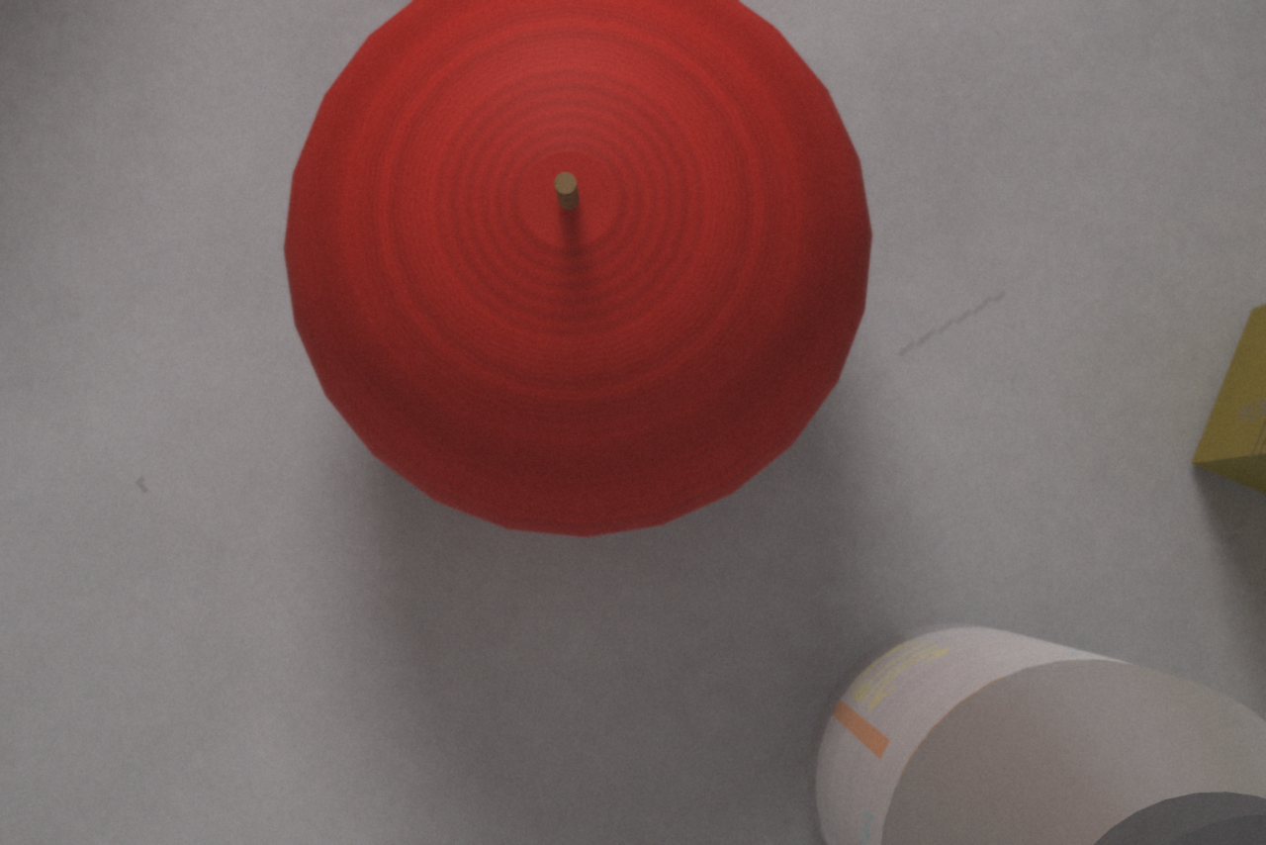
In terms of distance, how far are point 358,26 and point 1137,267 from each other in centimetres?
13.0

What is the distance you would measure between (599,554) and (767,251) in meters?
0.08

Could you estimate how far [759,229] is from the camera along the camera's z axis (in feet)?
0.74

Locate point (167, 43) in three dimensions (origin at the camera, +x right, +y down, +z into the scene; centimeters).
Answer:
(-7.4, -6.1, 29.6)

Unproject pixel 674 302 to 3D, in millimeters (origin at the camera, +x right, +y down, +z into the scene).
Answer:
(5, -14, 222)

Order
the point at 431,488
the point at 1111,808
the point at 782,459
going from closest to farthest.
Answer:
the point at 1111,808 < the point at 431,488 < the point at 782,459

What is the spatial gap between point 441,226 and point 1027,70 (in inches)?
4.63

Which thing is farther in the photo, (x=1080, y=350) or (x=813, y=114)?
(x=1080, y=350)

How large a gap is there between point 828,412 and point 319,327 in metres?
0.09

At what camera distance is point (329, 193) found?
0.23m

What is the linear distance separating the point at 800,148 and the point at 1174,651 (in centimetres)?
11.1

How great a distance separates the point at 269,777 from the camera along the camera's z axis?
28.9cm

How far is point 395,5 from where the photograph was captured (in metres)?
0.30

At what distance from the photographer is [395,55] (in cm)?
23.3

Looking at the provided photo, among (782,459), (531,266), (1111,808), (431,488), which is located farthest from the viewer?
(782,459)

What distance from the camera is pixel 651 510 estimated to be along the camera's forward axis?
24.1cm

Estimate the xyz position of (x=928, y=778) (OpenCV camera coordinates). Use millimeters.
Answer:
(30, 36, 189)

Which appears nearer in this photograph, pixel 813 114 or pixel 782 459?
pixel 813 114

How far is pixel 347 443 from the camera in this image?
11.51 inches

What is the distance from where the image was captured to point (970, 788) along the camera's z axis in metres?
0.18

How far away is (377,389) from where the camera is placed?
23.3 cm

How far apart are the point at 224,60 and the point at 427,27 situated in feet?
0.25

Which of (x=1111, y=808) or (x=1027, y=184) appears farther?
(x=1027, y=184)
